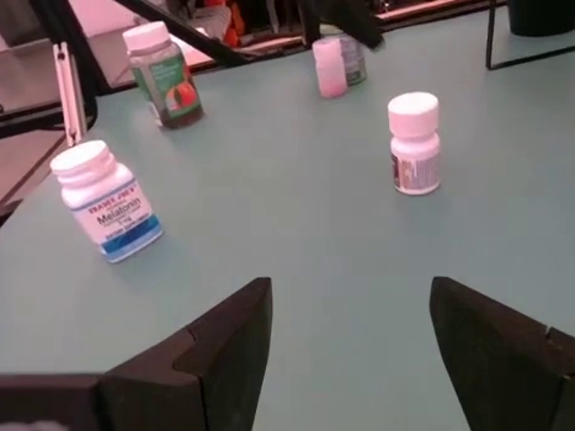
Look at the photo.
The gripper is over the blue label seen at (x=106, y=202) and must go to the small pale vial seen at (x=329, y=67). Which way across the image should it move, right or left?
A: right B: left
A
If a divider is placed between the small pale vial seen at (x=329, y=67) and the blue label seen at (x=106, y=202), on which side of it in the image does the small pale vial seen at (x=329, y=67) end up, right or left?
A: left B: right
B
